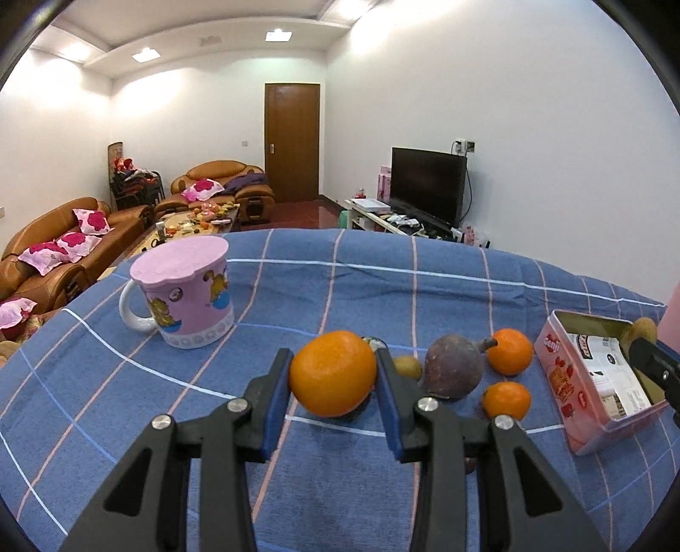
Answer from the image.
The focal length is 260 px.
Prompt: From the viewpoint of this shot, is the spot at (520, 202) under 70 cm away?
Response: Nope.

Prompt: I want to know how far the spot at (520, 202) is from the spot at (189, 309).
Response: 1.473 m.

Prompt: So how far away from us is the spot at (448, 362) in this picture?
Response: 0.165 m.

